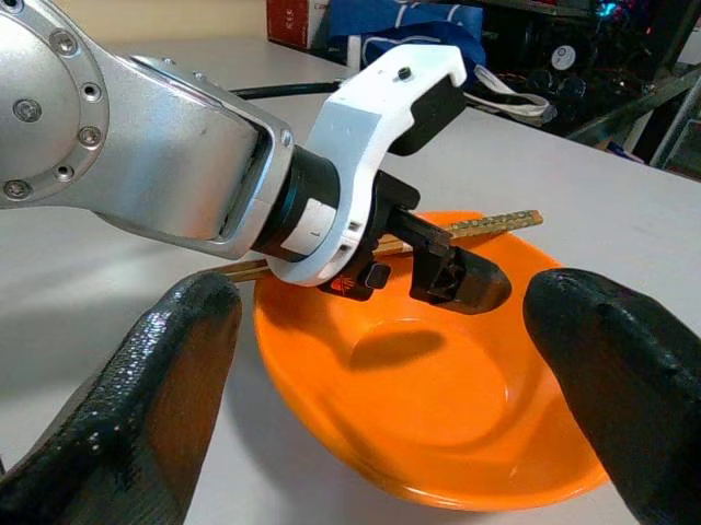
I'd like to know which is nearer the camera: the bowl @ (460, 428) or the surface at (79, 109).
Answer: The surface at (79, 109)
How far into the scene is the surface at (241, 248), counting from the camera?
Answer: 15.0 cm
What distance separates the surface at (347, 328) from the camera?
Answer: 25.8 cm
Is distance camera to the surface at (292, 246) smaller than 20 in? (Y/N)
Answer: Y
